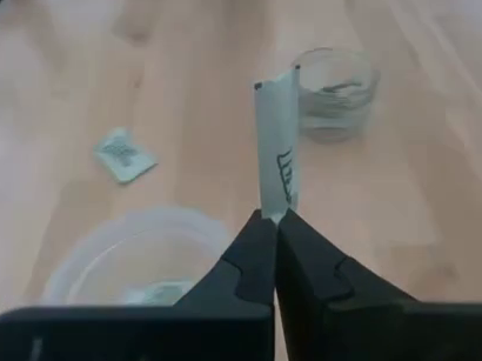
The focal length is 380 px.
the wider plastic cup at <176, 239> distance from viewpoint: 23.6cm
depth of the light green Stevia packet at <125, 158>: 32.4cm
the wider plastic cup at <176, 239> to the light green Stevia packet at <125, 158> dist: 11.8cm
object width the light green Stevia packet at <125, 158>: 3.0cm
